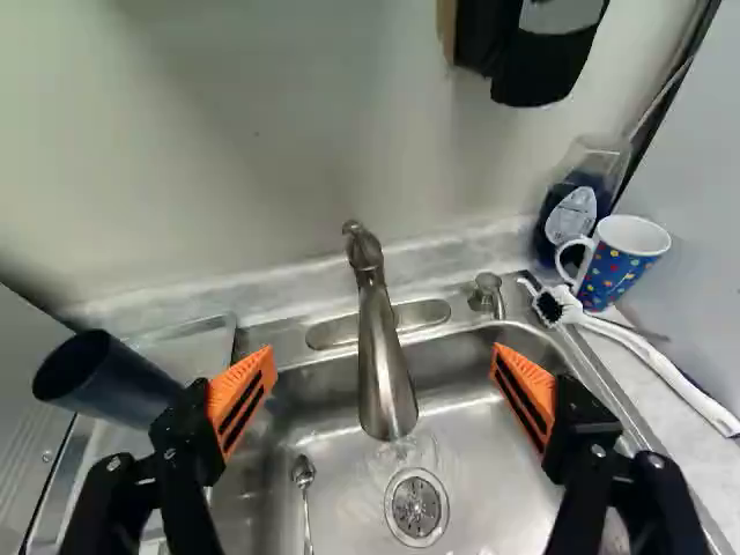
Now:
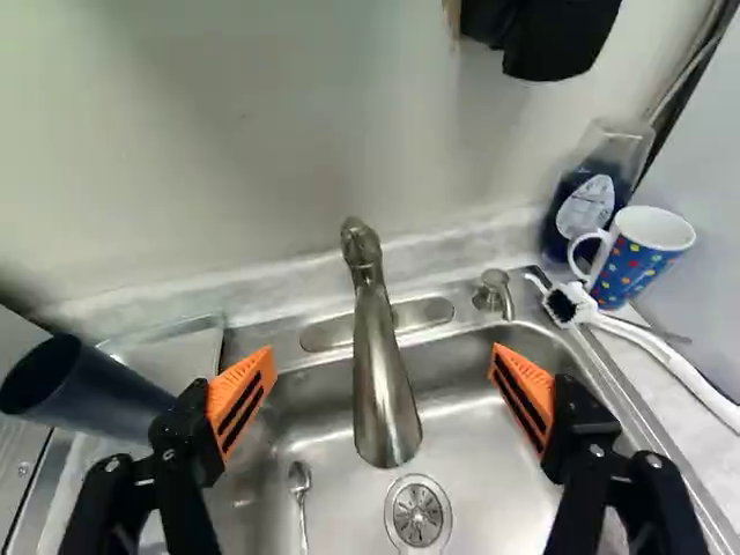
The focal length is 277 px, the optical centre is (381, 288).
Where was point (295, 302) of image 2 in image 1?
[302, 303]
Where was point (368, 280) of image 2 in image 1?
[371, 281]
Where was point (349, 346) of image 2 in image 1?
[353, 344]
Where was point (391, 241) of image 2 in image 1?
[391, 246]
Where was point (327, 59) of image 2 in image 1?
[336, 85]
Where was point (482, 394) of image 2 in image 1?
[480, 392]
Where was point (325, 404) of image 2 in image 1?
[328, 400]
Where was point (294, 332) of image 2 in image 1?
[300, 331]
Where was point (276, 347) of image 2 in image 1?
[280, 346]
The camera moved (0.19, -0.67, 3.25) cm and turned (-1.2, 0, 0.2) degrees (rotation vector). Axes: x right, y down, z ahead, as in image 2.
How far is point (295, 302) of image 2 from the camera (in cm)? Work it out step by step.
Same point in image 1: (302, 303)
Lens distortion: small
Corrected for the turn = (302, 303) rotated by (1.2, 0, -0.2) degrees = (302, 297)
Parallax in x = 302 − 295 = 7 px, too small to triangulate
Estimated depth ≈ 50.0 cm
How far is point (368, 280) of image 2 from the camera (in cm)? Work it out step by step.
Same point in image 1: (371, 281)
Lens distortion: small
Corrected for the turn = (371, 281) rotated by (1.2, 0, -0.2) degrees = (371, 275)
Parallax in y = 275 − 280 = -5 px, too small to triangulate
Estimated depth ≈ 35.1 cm
